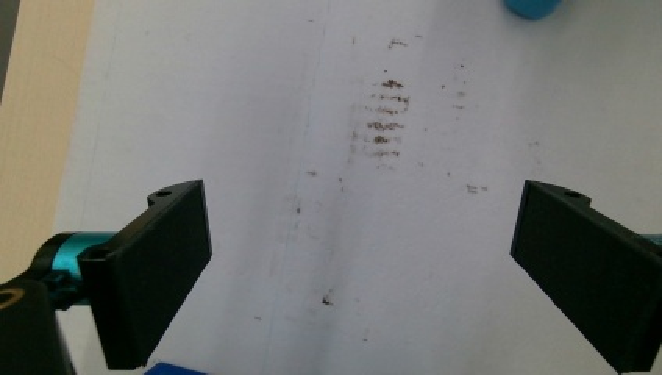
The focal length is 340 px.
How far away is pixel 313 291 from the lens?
0.27m

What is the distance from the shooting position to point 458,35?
263mm

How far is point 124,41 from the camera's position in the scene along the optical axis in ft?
0.94

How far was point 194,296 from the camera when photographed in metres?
0.28

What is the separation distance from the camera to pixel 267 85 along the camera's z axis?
276 millimetres

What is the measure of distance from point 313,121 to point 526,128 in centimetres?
16.5

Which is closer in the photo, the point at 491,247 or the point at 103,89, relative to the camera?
the point at 491,247

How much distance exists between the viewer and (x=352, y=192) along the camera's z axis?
0.882 feet

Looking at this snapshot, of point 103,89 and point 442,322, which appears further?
point 103,89

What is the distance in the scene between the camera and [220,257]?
27.7 centimetres

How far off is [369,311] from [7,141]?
1.166 feet

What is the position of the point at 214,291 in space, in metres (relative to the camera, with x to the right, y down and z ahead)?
(-0.096, 0.085, 0.277)

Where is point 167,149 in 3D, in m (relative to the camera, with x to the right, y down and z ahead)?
(-0.137, -0.032, 0.282)

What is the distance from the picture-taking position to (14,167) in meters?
0.30

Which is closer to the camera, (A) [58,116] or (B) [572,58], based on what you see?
(B) [572,58]

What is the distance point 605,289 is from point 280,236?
0.23 m

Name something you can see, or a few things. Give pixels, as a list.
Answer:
- blue bottle [531, 7]

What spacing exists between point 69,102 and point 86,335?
0.20 metres
